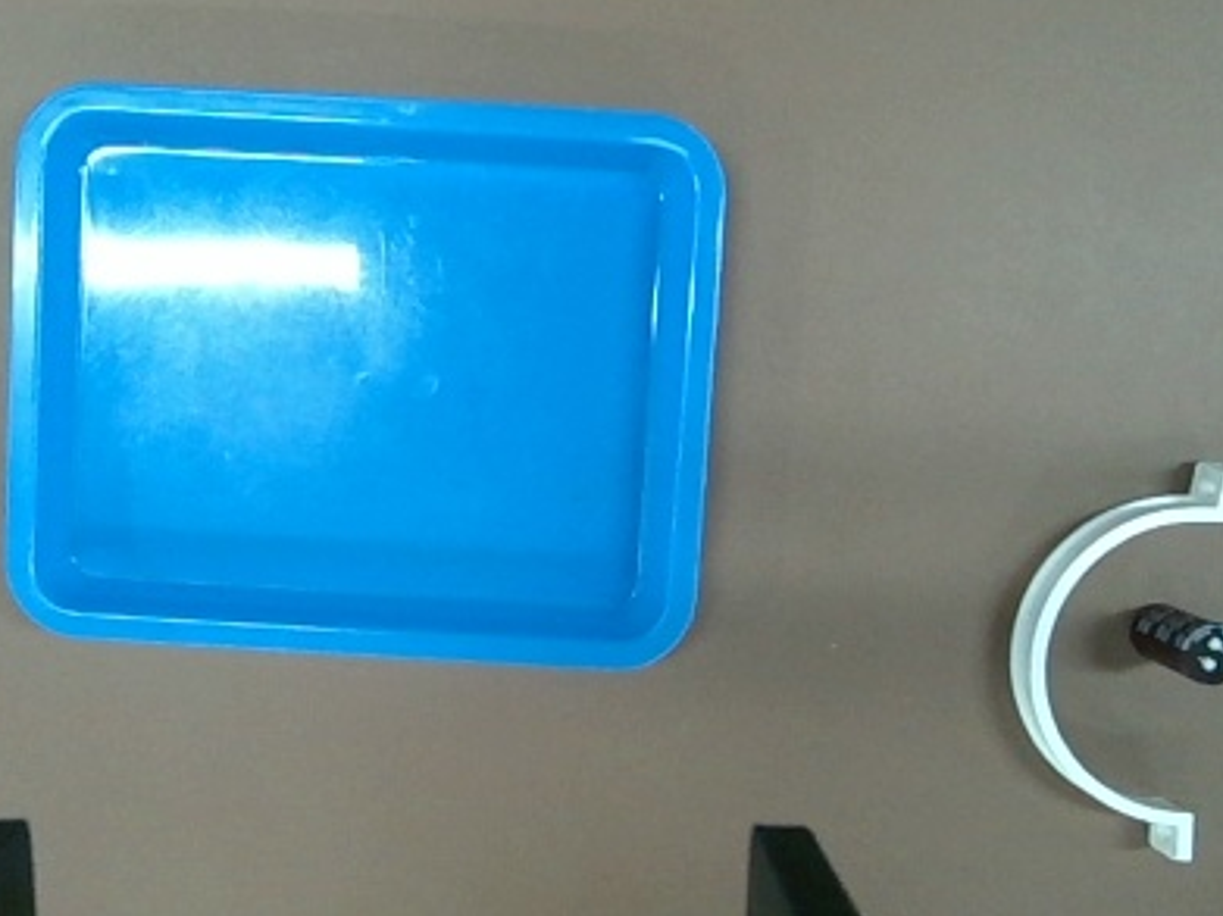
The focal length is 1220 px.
### Does the blue tray measure wider than 70 cm across? Write 1 for yes and 0 for no.
0

### Estimate how far from the lens the white C-shaped bracket is. (in centimeters) A rough figure will do. Just the number.
59

